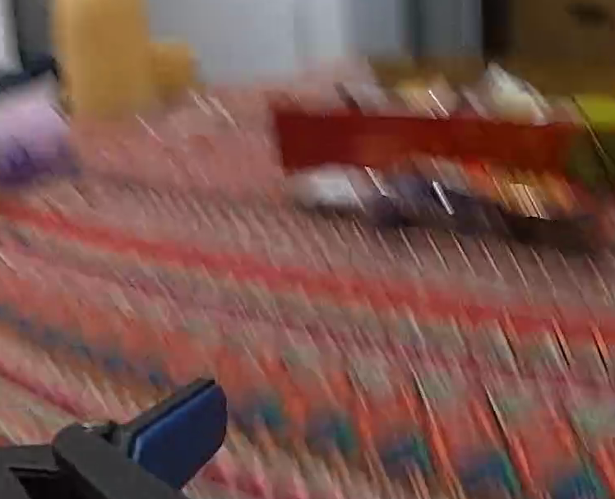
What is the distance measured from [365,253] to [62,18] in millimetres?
634

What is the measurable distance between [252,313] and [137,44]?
61.5cm

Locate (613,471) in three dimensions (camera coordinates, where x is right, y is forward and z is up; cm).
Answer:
(11.7, 20.8, -9.0)

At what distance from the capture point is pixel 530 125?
42.5 centimetres

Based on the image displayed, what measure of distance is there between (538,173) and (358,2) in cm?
283.8

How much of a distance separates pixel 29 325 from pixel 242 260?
0.151 m

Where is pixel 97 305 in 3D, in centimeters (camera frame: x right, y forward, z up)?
(-13.7, 37.8, -3.5)

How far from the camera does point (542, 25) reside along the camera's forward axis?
1209 mm

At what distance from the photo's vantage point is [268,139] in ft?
2.148

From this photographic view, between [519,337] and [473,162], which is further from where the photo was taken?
[473,162]

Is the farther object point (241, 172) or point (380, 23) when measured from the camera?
point (380, 23)

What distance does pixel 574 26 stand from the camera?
3.858 feet

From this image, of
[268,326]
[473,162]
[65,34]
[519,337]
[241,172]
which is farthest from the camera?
[65,34]

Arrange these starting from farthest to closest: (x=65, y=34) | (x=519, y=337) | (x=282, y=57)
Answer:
(x=282, y=57), (x=65, y=34), (x=519, y=337)

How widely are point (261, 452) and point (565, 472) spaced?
0.412 feet

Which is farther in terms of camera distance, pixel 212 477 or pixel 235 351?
pixel 235 351

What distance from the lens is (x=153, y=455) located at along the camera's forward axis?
3.93 inches

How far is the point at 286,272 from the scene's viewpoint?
0.391m

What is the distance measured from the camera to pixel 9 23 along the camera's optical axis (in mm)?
2642

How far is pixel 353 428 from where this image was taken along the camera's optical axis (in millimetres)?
257

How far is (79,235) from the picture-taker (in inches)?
18.97

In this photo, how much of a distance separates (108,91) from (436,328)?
0.666 meters

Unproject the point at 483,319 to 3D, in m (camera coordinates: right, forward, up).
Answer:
(0.094, 0.317, -0.038)
